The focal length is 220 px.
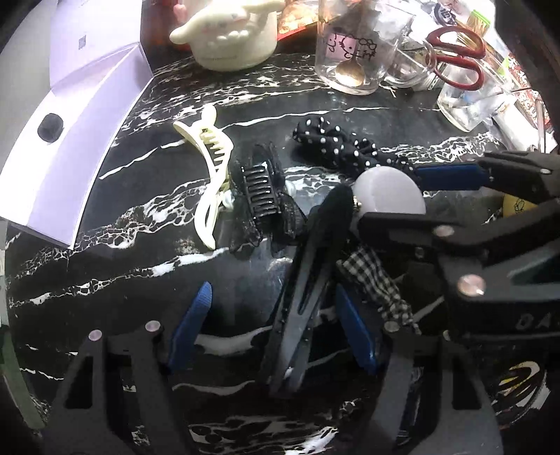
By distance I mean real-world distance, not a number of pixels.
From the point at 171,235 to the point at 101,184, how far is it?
0.328 feet

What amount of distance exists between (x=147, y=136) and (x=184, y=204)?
9.1 centimetres

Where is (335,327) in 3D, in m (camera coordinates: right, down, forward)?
(0.038, 0.063, 0.116)

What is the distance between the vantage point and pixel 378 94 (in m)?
0.19

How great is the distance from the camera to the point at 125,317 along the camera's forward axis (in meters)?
0.11

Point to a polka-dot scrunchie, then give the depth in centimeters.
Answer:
(336, 144), 13.2 centimeters

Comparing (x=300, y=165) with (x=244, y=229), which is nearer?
(x=244, y=229)

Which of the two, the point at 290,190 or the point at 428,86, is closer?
the point at 290,190

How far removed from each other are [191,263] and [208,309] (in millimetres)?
34

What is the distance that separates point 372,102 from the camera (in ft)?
0.59

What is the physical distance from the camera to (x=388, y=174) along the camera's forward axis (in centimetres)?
11.1

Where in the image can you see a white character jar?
(231,39)

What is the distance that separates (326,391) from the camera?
101 millimetres

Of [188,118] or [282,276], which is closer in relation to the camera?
[282,276]

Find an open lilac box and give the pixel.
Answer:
[70,147]

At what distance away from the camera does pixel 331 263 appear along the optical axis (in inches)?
4.02

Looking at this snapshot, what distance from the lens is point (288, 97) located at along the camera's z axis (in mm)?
178

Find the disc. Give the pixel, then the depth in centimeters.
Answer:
(389, 193), 10.7 centimeters

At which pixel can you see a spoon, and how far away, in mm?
[350, 73], 157 mm

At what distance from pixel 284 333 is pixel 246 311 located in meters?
0.03

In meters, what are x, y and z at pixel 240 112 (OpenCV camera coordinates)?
(-0.029, -0.099, 0.171)

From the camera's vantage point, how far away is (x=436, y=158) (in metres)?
0.16

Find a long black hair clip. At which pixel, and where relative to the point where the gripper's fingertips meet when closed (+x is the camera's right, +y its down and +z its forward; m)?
(301, 301), offset (0.014, 0.004, -0.028)
